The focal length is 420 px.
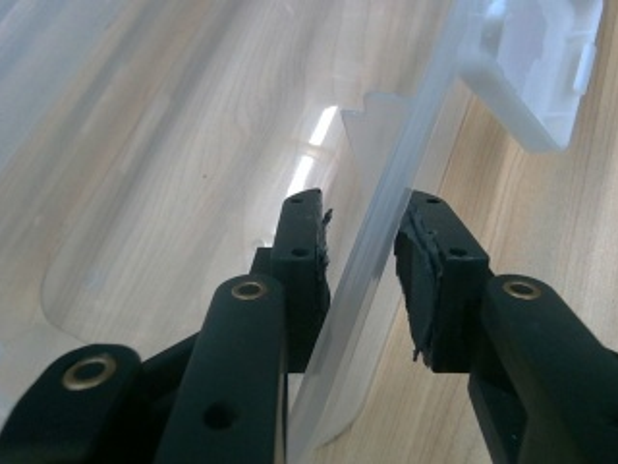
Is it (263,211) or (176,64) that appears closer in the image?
(263,211)

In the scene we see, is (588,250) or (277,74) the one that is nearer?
(588,250)

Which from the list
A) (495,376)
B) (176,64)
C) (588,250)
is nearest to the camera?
(495,376)

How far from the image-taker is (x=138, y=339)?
19.8cm

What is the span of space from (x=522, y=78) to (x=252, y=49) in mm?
169

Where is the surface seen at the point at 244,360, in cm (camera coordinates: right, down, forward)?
(-0.9, 1.9, 6.2)

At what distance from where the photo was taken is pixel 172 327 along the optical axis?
196 mm

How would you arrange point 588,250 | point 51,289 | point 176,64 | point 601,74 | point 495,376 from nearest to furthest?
point 495,376
point 588,250
point 601,74
point 51,289
point 176,64

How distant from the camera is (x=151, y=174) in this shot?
232mm

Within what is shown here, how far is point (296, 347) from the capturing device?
0.283ft

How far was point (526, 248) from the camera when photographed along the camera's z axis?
169 millimetres

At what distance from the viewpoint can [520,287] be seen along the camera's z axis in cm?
7.6

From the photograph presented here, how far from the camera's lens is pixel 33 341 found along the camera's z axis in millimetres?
213

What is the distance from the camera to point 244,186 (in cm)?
21.5

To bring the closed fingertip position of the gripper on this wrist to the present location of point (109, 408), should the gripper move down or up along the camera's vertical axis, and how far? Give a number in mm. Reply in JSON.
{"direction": "down", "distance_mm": 21}

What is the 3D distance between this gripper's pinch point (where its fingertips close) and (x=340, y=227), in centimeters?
8.3

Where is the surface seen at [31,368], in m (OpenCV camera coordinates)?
(-0.133, 0.065, 0.208)

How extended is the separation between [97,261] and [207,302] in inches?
2.67

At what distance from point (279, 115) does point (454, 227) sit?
6.19 inches

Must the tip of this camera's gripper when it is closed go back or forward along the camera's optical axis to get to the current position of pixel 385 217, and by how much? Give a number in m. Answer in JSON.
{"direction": "back", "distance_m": 0.019}

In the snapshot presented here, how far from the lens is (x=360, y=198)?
0.645ft

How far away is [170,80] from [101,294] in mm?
131

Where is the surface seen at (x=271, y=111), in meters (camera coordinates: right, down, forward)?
(-0.020, -0.065, 0.228)

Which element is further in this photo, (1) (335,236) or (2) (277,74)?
(2) (277,74)

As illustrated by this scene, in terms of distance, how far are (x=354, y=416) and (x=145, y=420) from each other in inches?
4.52

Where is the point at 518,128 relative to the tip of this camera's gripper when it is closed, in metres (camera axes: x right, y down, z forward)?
(0.052, -0.036, 0.022)

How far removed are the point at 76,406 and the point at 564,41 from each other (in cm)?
17.0
